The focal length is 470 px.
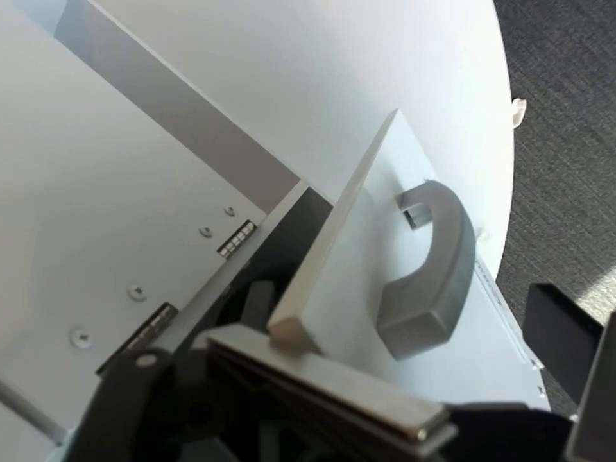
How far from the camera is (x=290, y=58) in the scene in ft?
1.374

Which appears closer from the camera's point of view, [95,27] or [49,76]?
[49,76]

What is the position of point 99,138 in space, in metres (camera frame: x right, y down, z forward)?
(-0.109, -0.048, 0.249)

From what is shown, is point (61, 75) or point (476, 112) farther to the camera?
point (476, 112)

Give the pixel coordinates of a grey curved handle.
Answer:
(445,270)

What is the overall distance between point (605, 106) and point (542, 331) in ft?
3.554

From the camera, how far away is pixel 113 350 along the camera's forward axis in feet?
0.548

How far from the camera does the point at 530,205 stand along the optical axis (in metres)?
1.138

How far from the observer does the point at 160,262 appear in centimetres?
21.2

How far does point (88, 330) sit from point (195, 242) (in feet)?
0.262

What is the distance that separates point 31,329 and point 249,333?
0.082 metres

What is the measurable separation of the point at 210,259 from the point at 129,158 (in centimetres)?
7.2

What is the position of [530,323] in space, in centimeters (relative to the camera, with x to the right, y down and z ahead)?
(7.5, 3.1, 15.7)

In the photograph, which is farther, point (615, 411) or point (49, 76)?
point (49, 76)

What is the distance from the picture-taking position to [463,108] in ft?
1.343

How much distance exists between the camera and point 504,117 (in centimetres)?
40.9

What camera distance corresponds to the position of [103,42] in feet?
1.296

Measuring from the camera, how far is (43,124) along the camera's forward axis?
228mm
